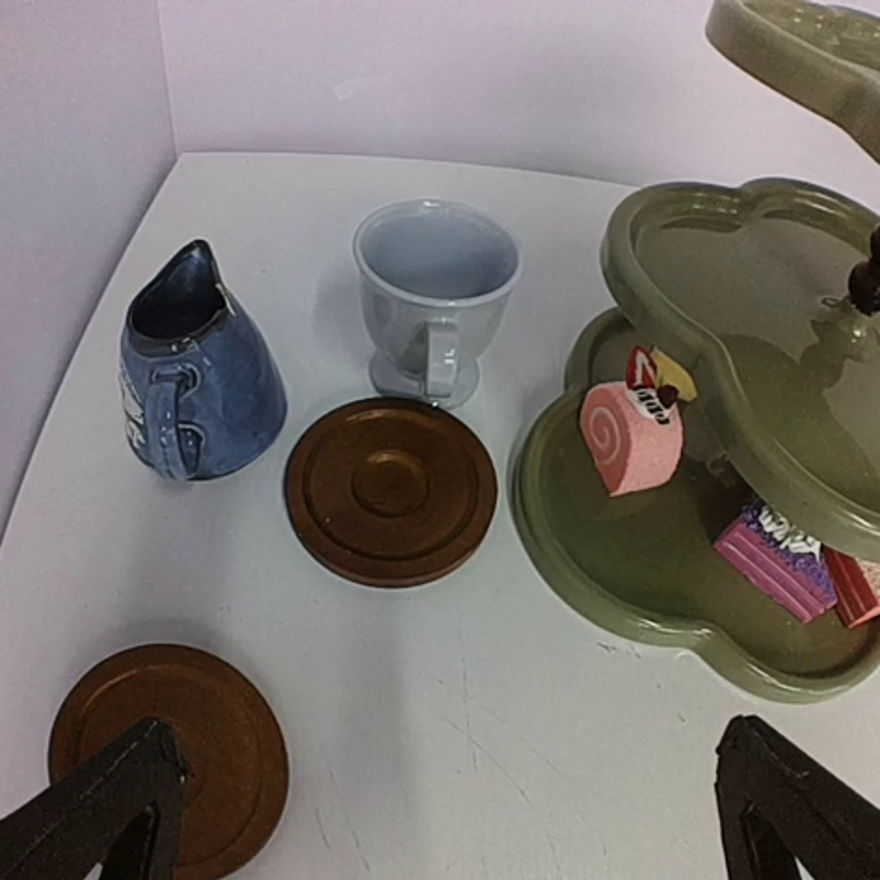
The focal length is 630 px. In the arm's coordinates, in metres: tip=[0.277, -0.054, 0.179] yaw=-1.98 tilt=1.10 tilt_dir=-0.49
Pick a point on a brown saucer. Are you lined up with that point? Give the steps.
Brown saucer: pixel (391, 482)
Where the gripper would land if it went straight down: (393, 814)
Gap right in the picture ~ -0.008 m
Gap up in the picture ~ 0.164 m
Picture right, in the arm's axes = (cos(yaw), sin(yaw)) = (cos(-1.98), sin(-1.98)) = (-0.398, -0.917)
Picture up, in the arm's axes = (-sin(yaw), cos(yaw)) = (0.917, -0.398)
Move = gap right * picture right + gap up * picture up = -0.008 * (-0.398, -0.917) + 0.164 * (0.917, -0.398) = (0.154, -0.058) m
Goal = tip + move = (0.277, -0.054) + (0.154, -0.058) = (0.431, -0.112) m
Distance to move = sqrt(0.154**2 + (-0.058)**2) = 0.165 m
Lined up (within 0.02 m)? 0.165 >= 0.02, so no
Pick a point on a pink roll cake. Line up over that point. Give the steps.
Pink roll cake: pixel (631, 432)
Where the gripper would land if it went straight down: (393, 814)
Gap right in the picture ~ 0.109 m
Gap up in the picture ~ 0.177 m
Picture right, in the arm's axes = (cos(yaw), sin(yaw)) = (cos(-1.98), sin(-1.98)) = (-0.398, -0.917)
Picture up, in the arm's axes = (-sin(yaw), cos(yaw)) = (0.917, -0.398)
Move = gap right * picture right + gap up * picture up = 0.109 * (-0.398, -0.917) + 0.177 * (0.917, -0.398) = (0.119, -0.170) m
Goal = tip + move = (0.277, -0.054) + (0.119, -0.170) = (0.396, -0.224) m
Distance to move = sqrt(0.119**2 + (-0.170)**2) = 0.208 m
Lined up to begin with (within 0.02 m)? 0.208 >= 0.02, so no
